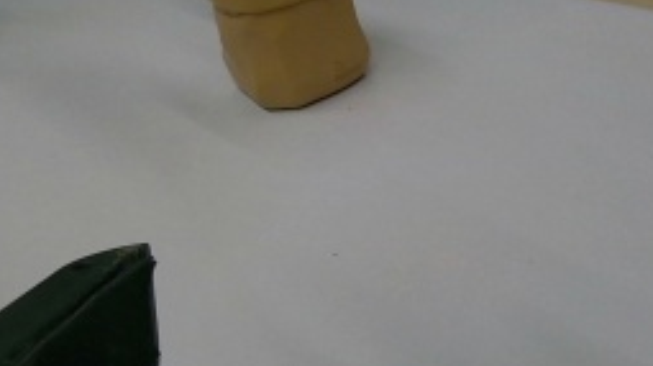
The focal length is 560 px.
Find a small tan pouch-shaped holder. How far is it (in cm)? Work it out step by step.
Pixel: (293, 42)
Edges: (221, 39), (352, 6)
Size in pixels = √((352 - 221)² + (39 - 6)²) = 135 px
Physical size ≈ 7.3 cm
Distance from the camera = focal length · physical size / size in pixels = 560 · 7.3 / 135 = 30.3 cm
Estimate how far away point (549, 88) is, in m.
0.305
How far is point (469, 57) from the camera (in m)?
0.340
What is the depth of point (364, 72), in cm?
34.0
